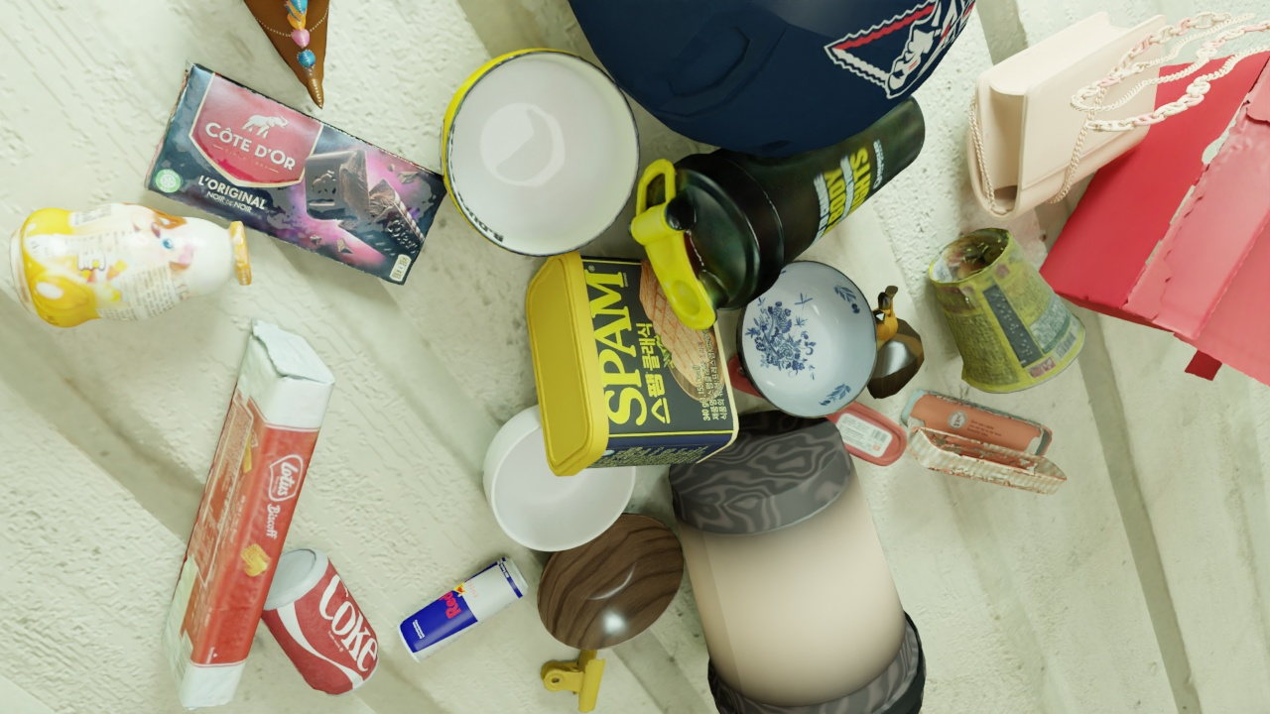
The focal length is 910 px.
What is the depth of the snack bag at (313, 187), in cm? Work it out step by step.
Opposite edges: (168, 124), (429, 229)
True span: about 16.3 cm
Apparent span = sqrt((429 - 168)^2 + (229 - 124)^2) = 281 px
Depth = focal length * true span / apparent span = 910 * 16.3 / 281 = 52.8 cm
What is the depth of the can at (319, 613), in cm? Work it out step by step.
Opposite edges: (280, 556), (362, 683)
True span: about 10.1 cm
Apparent span = sqrt((362 - 280)^2 + (683 - 556)^2) = 151 px
Depth = focal length * true span / apparent span = 910 * 10.1 / 151 = 60.9 cm
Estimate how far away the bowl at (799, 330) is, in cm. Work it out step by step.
Opposite edges: (807, 260), (807, 418)
True span: about 11.7 cm
Apparent span = 418 - 260 = 158 px
Depth = focal length * true span / apparent span = 910 * 11.7 / 158 = 67.4 cm
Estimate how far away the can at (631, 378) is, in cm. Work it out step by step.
Opposite edges: (571, 252), (571, 475)
True span: about 14.4 cm
Apparent span = 475 - 252 = 223 px
Depth = focal length * true span / apparent span = 910 * 14.4 / 223 = 58.8 cm
